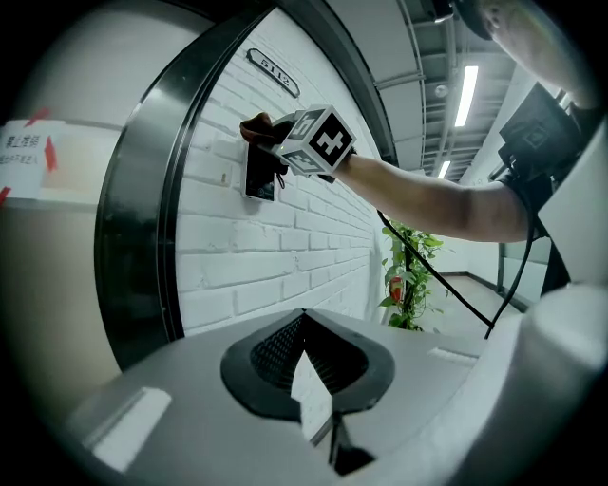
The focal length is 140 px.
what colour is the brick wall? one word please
white
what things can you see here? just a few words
brick wall, door frame, person's arm, marker cube, plant, ceiling lights, gripper
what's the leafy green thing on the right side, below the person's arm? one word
plant
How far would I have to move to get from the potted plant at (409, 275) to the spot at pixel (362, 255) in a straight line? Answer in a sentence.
Measured point to point, the potted plant at (409, 275) and the spot at pixel (362, 255) are 47.7 centimeters apart.
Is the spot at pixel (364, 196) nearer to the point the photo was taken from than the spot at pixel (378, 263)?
Yes.
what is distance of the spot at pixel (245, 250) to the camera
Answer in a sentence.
The spot at pixel (245, 250) sits 28.3 centimeters from the camera.
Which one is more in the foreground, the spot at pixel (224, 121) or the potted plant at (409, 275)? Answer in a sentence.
Depth-wise, of the spot at pixel (224, 121) and the potted plant at (409, 275), the nearer is the spot at pixel (224, 121).
